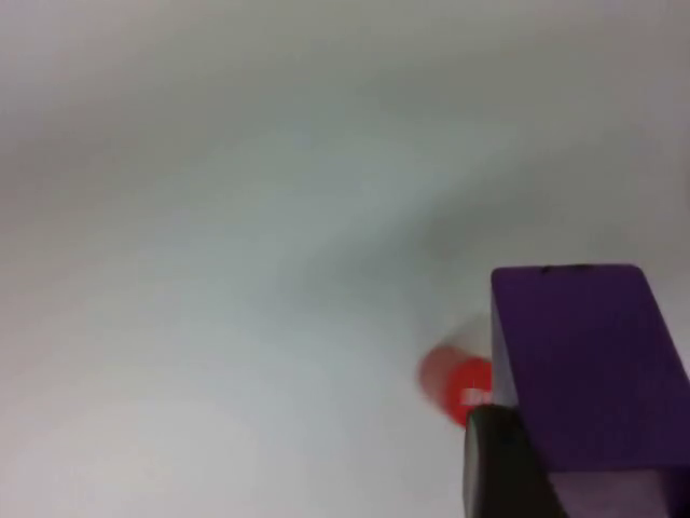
The z-distance from the camera to the block seen at x=583, y=362 is 11.2 centimeters.
From where the picture was taken, pixel x=591, y=307 is about 12.2 centimeters away.
Judging by eye, the red cylinder seen at x=458, y=385 is 31.0 centimeters from the camera.
